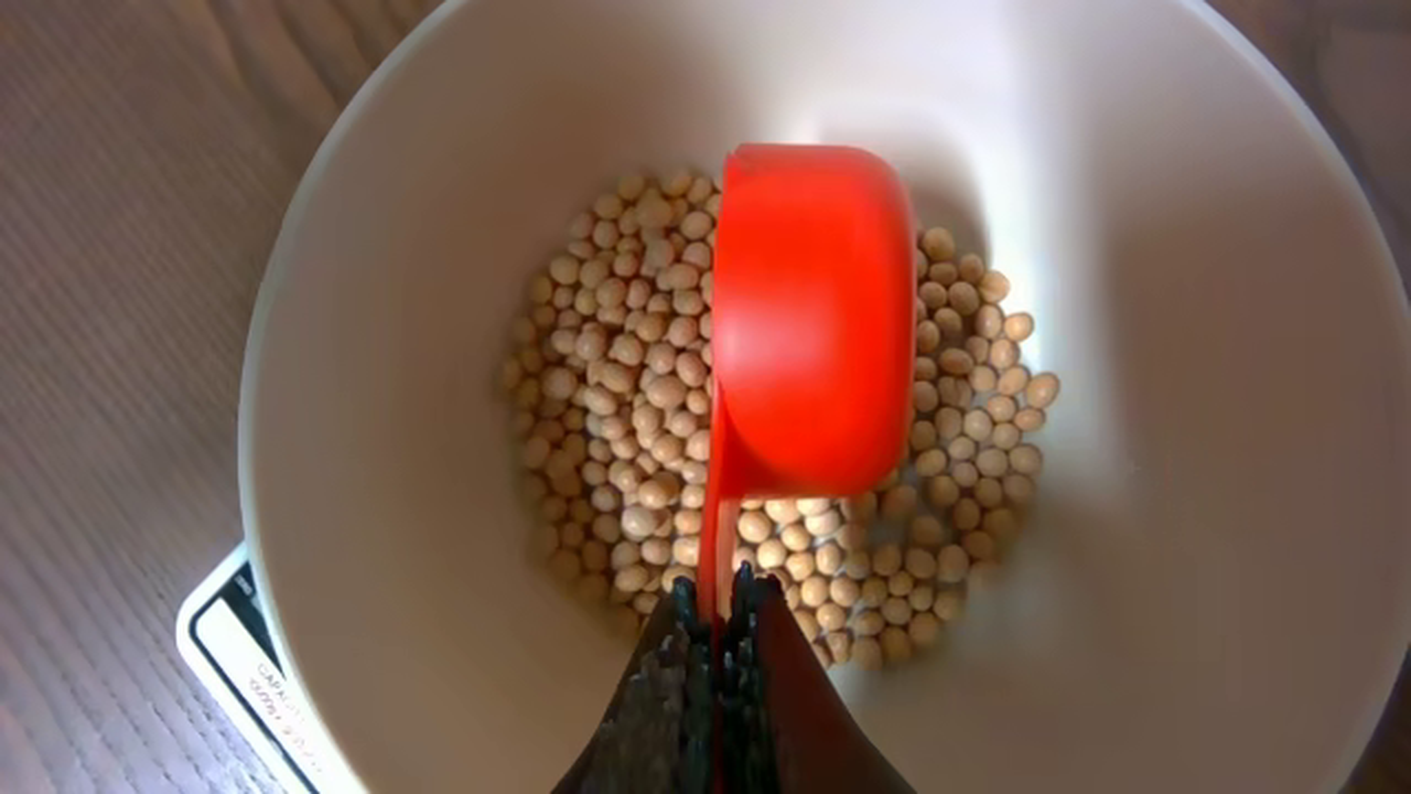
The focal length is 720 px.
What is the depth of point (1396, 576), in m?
0.10
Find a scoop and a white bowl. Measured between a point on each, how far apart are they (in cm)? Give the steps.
Scoop: pixel (816, 279), depth ≈ 9.9 cm
White bowl: pixel (1173, 658), depth ≈ 11.8 cm
Difference in the image plane ≈ 8.7 cm
Depth difference = 11.8 − 9.9 = 1.9 cm
Total distance = √(difference in the image plane² + depth difference²) = √(8.7² + 1.9²) = 8.9 cm
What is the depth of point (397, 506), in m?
0.13
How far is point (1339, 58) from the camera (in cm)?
21.2
